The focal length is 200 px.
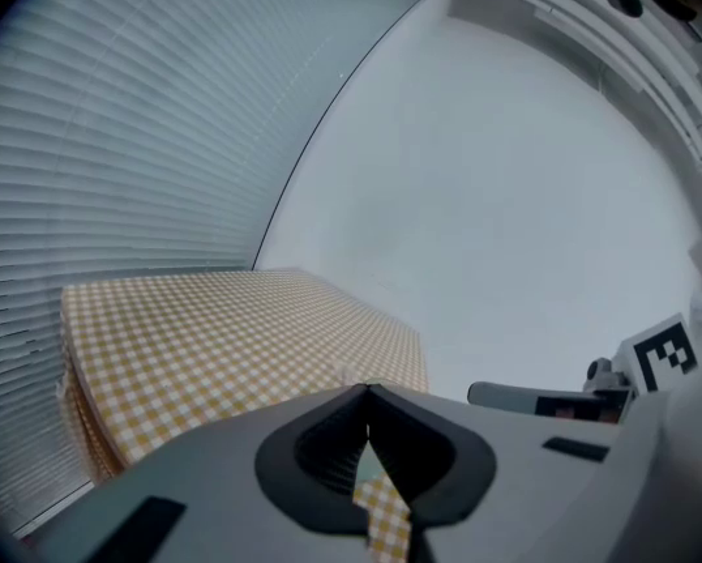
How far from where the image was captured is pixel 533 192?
540 mm

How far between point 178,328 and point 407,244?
2.302 feet

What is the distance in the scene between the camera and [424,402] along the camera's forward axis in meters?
0.076

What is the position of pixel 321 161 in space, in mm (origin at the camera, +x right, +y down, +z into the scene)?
(-109, -438, 657)

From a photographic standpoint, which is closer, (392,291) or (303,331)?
(303,331)

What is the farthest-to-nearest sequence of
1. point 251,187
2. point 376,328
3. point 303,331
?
1. point 376,328
2. point 251,187
3. point 303,331

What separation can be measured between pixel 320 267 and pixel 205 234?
0.480 meters

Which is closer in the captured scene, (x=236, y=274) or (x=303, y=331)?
(x=303, y=331)

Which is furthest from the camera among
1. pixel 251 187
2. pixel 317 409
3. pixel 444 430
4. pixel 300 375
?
pixel 251 187

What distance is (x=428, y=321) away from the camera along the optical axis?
0.734m

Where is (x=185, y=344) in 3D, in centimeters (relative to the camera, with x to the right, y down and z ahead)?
(-22.6, 8.3, 21.8)

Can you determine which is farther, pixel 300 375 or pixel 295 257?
pixel 295 257

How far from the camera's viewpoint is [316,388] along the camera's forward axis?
10.41 inches

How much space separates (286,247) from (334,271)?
218 mm

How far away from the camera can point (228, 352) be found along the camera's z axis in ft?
0.817

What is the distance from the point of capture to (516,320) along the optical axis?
62.2 centimetres

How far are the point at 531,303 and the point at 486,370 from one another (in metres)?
0.333

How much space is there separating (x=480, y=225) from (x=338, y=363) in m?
0.673

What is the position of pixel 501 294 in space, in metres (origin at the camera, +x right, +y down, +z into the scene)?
(0.571, 0.045, 0.632)

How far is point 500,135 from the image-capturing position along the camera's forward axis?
0.540 metres

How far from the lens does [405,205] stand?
0.691 meters

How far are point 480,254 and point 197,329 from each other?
0.826 metres

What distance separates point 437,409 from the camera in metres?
0.069
